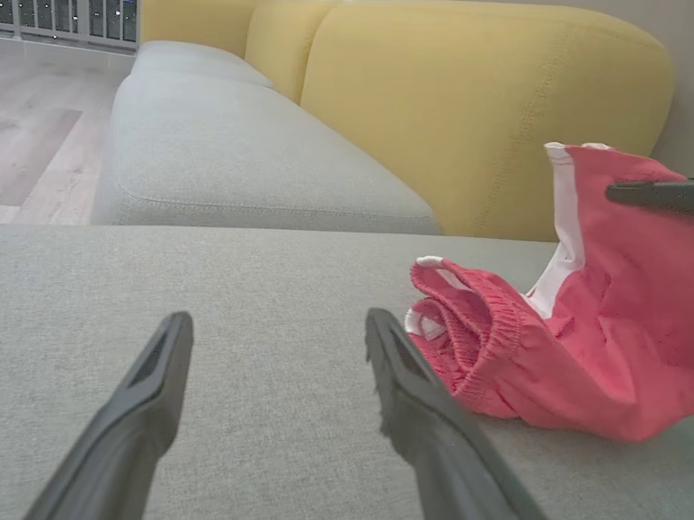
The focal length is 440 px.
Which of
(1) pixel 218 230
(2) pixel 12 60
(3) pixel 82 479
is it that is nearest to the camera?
(3) pixel 82 479

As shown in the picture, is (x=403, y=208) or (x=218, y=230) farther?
(x=403, y=208)

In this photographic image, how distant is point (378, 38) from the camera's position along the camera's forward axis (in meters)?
1.17

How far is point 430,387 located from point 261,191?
0.60m

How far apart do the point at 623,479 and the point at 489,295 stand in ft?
0.45

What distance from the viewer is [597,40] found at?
716mm

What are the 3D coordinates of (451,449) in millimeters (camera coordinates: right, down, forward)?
(16, 30, 71)

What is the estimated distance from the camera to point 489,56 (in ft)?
2.63

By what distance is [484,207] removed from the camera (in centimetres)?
80.4

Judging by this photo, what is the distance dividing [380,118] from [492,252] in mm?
641

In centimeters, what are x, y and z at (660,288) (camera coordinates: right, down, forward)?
(18.2, 1.7, 28.2)

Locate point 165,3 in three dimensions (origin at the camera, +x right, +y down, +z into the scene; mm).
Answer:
(-1041, -1495, 2465)

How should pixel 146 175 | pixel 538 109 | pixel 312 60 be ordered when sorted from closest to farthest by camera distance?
pixel 146 175, pixel 538 109, pixel 312 60

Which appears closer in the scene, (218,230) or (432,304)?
(432,304)

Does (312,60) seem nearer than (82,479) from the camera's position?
No

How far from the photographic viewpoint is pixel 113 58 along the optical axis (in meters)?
3.25

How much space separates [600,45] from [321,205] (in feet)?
1.55

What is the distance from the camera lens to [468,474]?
0.07 metres

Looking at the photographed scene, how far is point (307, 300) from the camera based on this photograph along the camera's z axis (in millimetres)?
350

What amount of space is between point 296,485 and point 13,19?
4.30 metres

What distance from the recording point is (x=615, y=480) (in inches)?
10.88

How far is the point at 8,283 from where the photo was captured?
282 mm

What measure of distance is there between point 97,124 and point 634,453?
7.565ft
